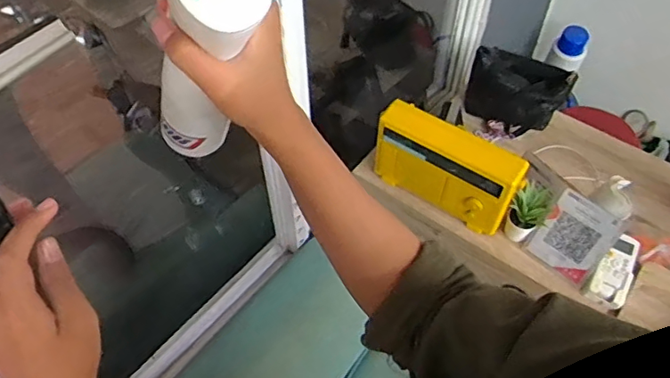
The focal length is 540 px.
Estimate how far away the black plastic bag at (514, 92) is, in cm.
138.1
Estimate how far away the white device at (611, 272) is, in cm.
98.3
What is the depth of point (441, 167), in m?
0.987
